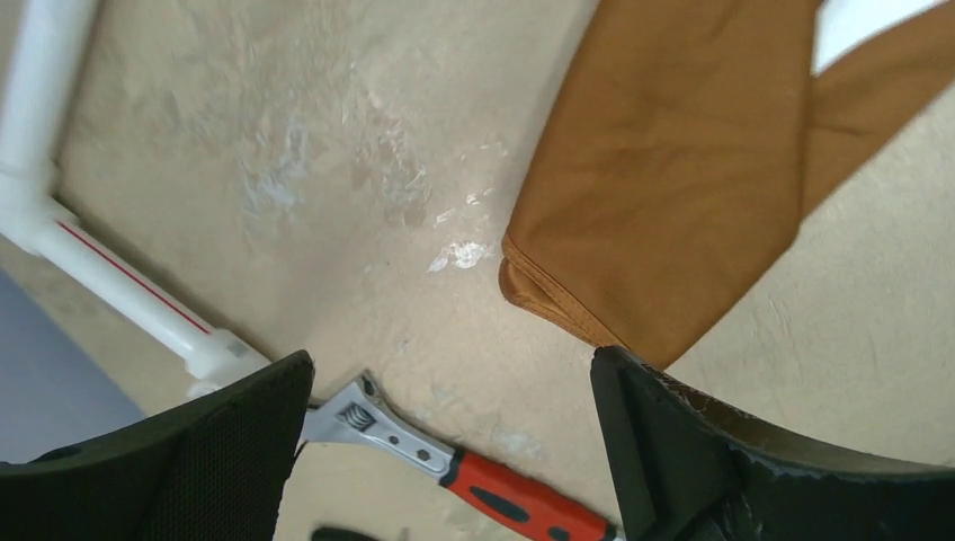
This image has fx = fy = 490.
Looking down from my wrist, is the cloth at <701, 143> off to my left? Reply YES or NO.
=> NO
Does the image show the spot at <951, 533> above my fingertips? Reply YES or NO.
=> NO
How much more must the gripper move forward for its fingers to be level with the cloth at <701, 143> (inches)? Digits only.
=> 3.8
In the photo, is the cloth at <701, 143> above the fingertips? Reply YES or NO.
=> YES
